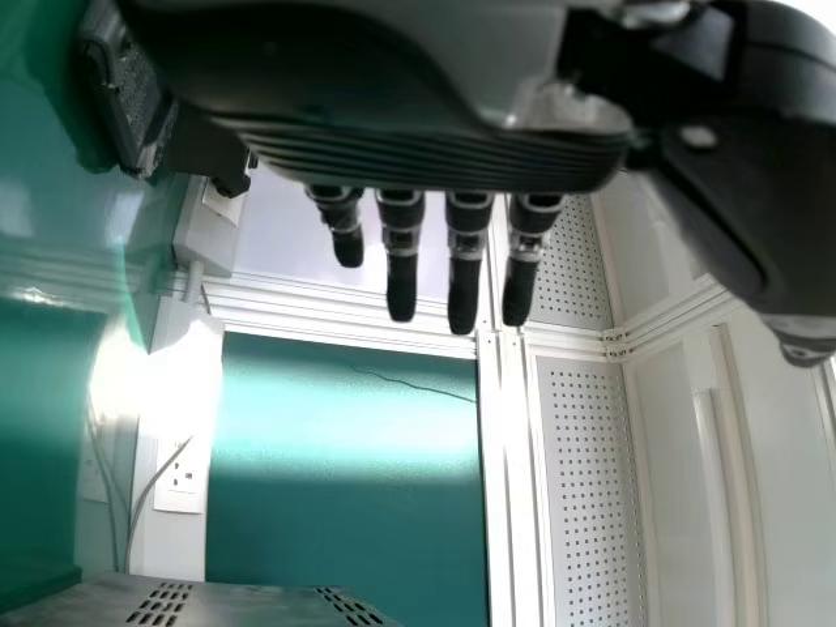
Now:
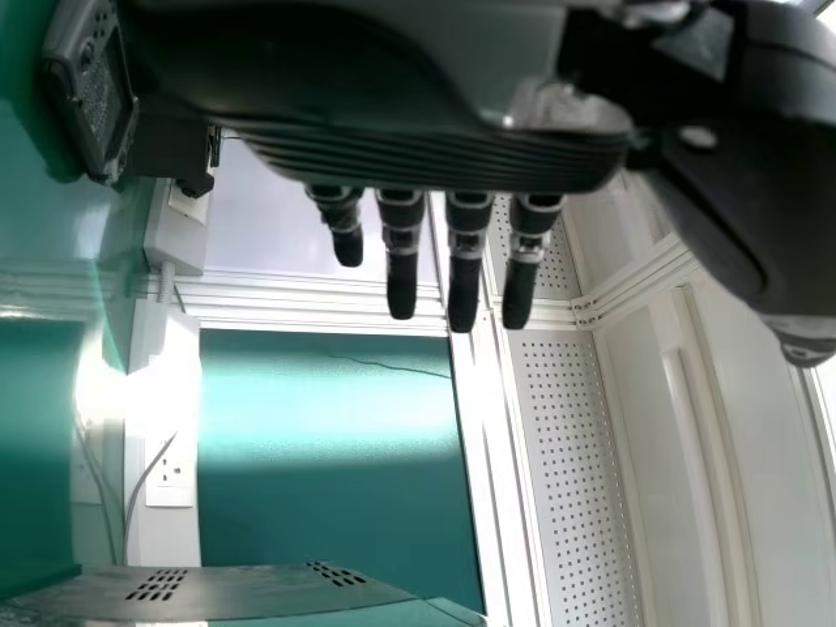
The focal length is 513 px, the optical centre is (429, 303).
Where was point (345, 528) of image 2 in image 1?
[355, 547]
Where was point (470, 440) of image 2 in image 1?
[490, 467]
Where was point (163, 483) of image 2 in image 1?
[174, 488]
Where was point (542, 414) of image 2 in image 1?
[566, 446]
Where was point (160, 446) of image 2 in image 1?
[173, 448]
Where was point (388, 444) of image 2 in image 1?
[406, 465]
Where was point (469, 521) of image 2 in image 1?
[482, 550]
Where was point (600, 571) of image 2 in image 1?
[610, 610]
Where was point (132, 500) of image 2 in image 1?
[140, 503]
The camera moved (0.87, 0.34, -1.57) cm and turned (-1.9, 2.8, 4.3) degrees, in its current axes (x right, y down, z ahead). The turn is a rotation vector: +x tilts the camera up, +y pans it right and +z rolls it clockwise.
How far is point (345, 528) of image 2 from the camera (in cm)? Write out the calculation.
In image 1: (355, 547)
Lens distortion: too large to triangulate
Depth ≈ 60.9 cm
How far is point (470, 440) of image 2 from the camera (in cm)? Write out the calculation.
In image 1: (490, 467)
Lens distortion: small
Without the rotation = (490, 467) rotated by (1.9, -2.8, -4.3) degrees = (476, 444)
Shift in x = 476 - 470 = 6 px, too small to triangulate
Depth ≈ 71.5 cm
